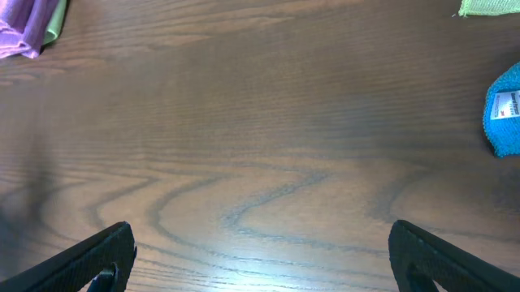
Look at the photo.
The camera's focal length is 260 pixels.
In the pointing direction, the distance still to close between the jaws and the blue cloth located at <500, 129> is 12 cm.
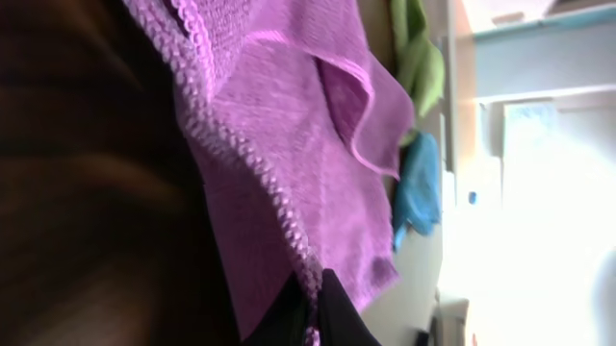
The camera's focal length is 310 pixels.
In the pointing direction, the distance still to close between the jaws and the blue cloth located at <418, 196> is 27 cm.
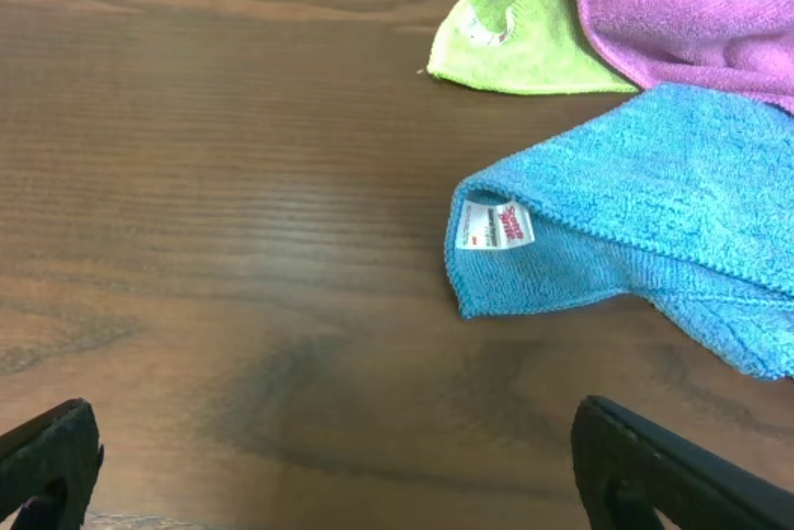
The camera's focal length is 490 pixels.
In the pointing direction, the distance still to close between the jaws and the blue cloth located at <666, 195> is 12 cm.
